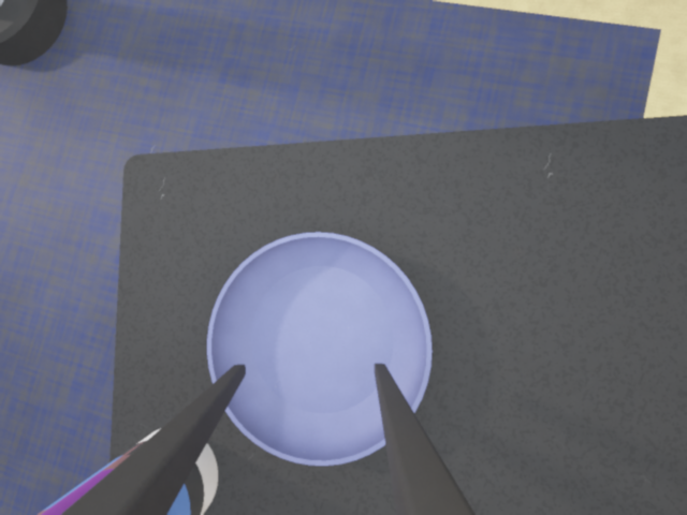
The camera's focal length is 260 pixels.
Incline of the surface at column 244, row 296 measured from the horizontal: 35°
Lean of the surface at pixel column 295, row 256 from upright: 58°
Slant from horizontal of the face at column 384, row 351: 0°
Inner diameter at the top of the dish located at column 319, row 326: 13.1 cm
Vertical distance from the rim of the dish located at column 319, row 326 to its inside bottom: 1.9 cm
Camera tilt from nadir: 7°
